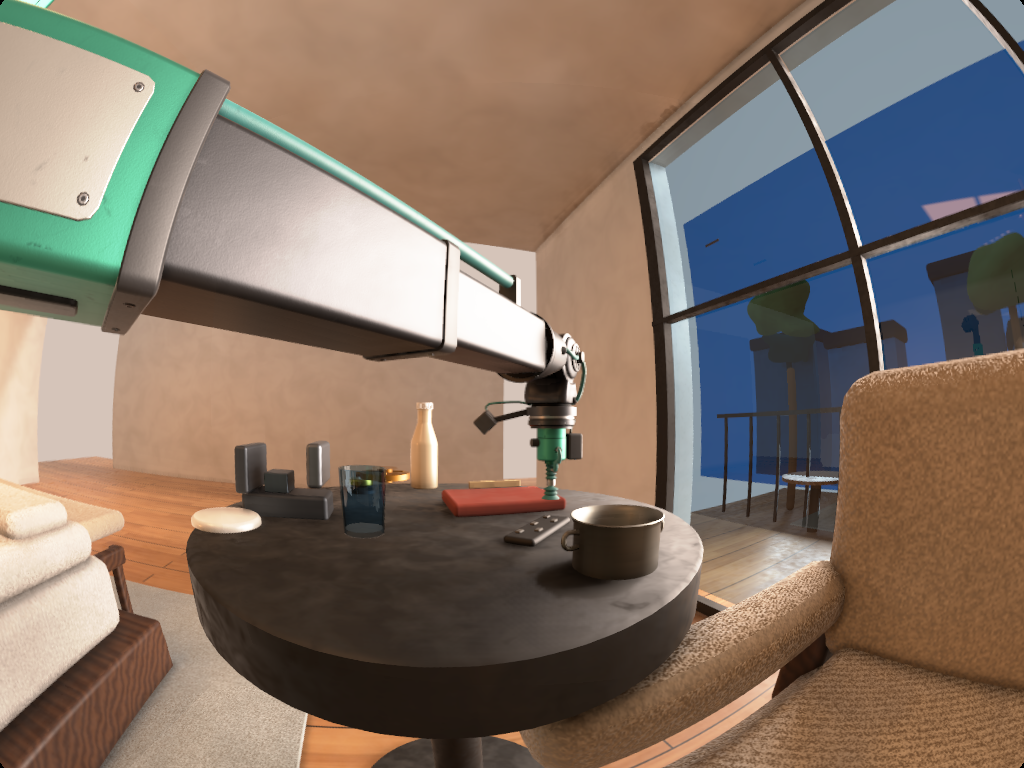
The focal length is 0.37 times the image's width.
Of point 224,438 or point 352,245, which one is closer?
point 352,245

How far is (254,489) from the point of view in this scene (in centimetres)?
54.4

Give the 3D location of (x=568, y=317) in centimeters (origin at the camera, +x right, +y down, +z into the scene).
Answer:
(48.2, -56.8, 322.2)

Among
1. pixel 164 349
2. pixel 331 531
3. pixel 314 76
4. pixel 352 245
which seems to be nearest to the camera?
pixel 352 245

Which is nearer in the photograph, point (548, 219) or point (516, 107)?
point (516, 107)

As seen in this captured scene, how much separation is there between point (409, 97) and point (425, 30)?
51.7cm

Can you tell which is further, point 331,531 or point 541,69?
point 541,69

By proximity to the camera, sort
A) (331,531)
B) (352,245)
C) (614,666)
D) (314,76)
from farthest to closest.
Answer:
(314,76), (331,531), (614,666), (352,245)

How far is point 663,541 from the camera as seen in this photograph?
48.3cm

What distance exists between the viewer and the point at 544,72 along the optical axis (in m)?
1.61

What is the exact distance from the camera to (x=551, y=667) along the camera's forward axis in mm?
235

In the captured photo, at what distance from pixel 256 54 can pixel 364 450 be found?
4.70 m

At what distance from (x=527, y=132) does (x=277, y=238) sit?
8.409ft

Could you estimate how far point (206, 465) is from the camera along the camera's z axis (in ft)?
13.69

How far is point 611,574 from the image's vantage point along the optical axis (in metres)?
0.37

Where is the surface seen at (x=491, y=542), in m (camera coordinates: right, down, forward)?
(-0.029, 0.224, 0.511)

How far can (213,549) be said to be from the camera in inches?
13.49

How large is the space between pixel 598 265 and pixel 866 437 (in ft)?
8.27

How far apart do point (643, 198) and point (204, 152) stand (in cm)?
249.2

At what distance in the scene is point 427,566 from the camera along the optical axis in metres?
0.41

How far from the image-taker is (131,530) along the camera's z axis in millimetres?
1778

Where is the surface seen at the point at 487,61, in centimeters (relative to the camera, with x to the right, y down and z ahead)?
(-13.0, -170.8, 152.8)

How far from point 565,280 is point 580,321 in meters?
0.50
